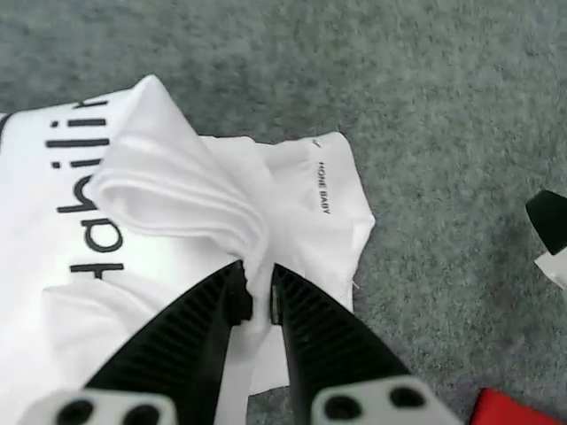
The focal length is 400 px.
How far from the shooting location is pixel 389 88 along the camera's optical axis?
25.0 centimetres

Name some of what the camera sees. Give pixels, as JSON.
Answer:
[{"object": "white shirt", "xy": [178, 186]}]

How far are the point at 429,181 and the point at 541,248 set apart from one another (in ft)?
0.340

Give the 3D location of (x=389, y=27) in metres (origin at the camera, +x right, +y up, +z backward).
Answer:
(0.073, 0.113, -0.255)

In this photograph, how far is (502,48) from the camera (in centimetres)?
28.7

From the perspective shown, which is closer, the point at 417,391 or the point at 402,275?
the point at 417,391

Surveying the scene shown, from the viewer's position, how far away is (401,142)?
24.9 cm

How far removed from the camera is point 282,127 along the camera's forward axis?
222 millimetres

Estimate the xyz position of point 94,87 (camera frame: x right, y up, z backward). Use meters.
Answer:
(-0.084, 0.056, -0.190)

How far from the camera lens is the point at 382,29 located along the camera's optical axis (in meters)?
0.253

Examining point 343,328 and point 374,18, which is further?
point 374,18

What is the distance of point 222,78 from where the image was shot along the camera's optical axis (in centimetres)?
21.3

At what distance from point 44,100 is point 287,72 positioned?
12.3 centimetres

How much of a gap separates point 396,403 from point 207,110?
0.554ft

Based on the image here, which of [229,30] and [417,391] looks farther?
[229,30]

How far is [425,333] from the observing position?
0.801 feet

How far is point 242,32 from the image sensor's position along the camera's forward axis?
0.219 metres

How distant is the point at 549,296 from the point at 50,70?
0.334 meters
